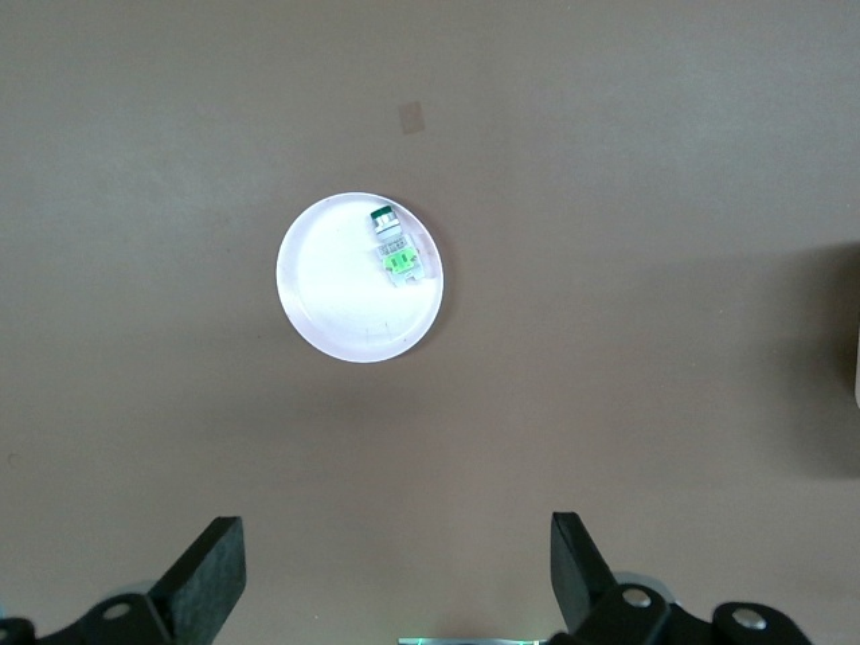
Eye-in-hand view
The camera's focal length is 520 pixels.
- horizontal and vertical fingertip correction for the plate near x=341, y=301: Left: 3.7 in / up: 2.2 in.
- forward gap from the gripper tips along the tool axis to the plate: 16.9 in.
